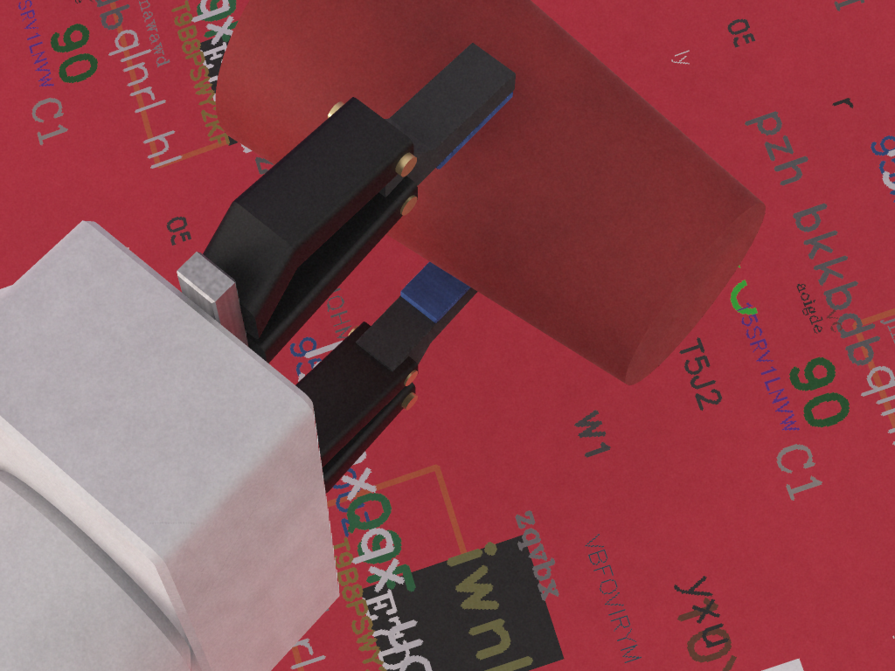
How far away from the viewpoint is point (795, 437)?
486mm

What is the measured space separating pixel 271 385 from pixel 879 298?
0.238m

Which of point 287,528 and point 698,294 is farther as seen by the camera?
point 698,294

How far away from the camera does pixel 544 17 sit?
0.389 metres

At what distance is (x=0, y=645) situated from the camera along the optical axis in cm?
32.0

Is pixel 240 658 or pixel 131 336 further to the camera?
pixel 240 658

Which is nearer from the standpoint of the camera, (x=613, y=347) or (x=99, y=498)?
(x=99, y=498)

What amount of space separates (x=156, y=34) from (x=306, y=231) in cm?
25.0

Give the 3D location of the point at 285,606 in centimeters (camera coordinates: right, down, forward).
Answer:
(-3.5, 5.8, 37.9)

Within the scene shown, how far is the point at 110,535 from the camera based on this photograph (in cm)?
30.9

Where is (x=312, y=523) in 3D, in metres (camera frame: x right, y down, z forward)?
(-0.027, 0.038, 0.355)

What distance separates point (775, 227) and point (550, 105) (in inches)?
5.95

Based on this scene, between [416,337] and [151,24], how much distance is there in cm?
18.2

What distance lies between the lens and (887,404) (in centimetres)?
48.5

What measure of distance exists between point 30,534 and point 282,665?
0.175 metres

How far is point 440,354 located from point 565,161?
0.149 meters

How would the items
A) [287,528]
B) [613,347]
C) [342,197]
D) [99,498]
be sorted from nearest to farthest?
[99,498] < [342,197] < [287,528] < [613,347]

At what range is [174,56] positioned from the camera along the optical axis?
21.41 inches

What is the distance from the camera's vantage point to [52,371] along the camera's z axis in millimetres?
310

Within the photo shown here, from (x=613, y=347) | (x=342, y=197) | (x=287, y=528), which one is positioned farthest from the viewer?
(x=613, y=347)

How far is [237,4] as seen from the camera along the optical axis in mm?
545

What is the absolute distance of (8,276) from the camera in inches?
21.00

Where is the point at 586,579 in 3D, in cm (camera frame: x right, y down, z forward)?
(3.8, 6.7, 48.5)
